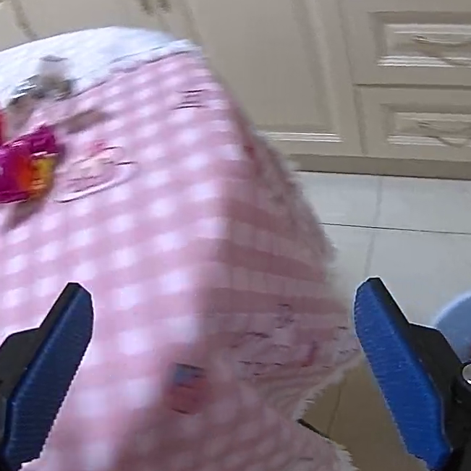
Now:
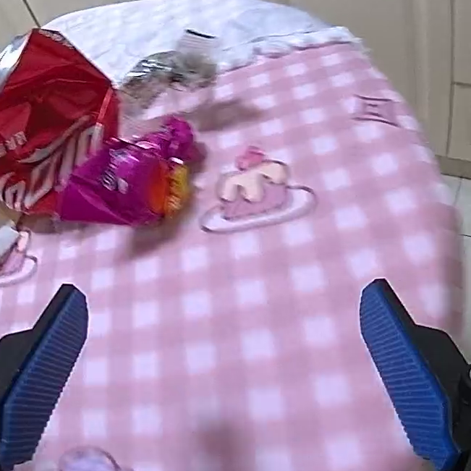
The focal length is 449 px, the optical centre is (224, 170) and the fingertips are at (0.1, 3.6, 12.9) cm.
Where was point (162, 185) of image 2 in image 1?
[26, 171]
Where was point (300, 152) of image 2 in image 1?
[133, 137]
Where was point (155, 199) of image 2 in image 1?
[22, 182]
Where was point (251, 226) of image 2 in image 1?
[89, 194]
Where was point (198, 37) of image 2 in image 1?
[56, 60]
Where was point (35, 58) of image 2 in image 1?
out of view
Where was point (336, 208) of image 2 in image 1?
[150, 172]
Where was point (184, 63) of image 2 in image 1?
[46, 82]
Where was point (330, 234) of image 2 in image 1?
[143, 191]
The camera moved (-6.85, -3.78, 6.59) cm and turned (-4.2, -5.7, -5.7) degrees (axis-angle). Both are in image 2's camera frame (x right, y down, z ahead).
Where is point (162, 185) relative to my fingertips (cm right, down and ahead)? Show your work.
Same point in image 1: (26, 171)
Lens distortion: too large to triangulate
Depth: about 21.3 cm
Right of the camera = (x - centre x) * depth / focal length = (162 - 224) * 21.3 / 449 = -2.9 cm
Down from the camera = (y - centre y) * depth / focal length = (185 - 170) * 21.3 / 449 = 0.7 cm
Offset = (right, down, depth) - fingertips = (-2.9, 0.7, 21.3) - (0.1, 3.6, 12.9) = (-3.0, -2.9, 8.4) cm
Between the fingers? no
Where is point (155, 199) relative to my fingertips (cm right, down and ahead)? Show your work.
Same point in image 1: (22, 182)
Lens distortion: too large to triangulate
Depth: about 21.0 cm
Right of the camera = (x - centre x) * depth / focal length = (155 - 224) * 21.0 / 449 = -3.2 cm
Down from the camera = (y - centre y) * depth / focal length = (199 - 170) * 21.0 / 449 = 1.4 cm
Offset = (right, down, depth) - fingertips = (-3.2, 1.4, 21.0) - (0.1, 3.6, 12.9) = (-3.3, -2.2, 8.1) cm
Between the fingers? no
